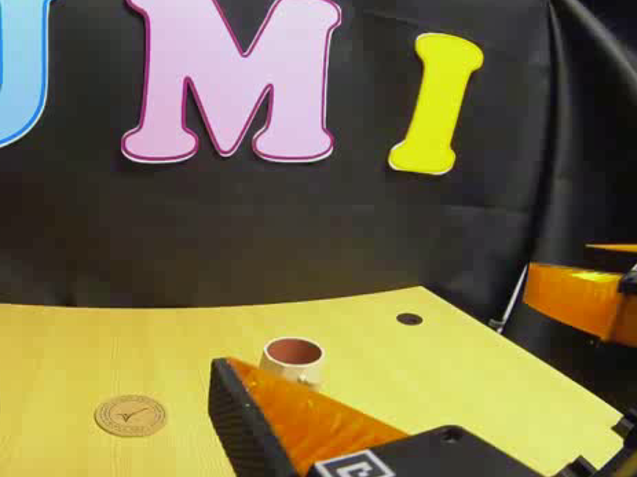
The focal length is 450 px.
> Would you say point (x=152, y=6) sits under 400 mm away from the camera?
no
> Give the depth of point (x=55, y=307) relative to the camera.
686 mm
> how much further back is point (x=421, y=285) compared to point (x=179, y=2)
470 mm
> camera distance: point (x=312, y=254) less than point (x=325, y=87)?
no
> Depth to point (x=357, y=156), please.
782 mm
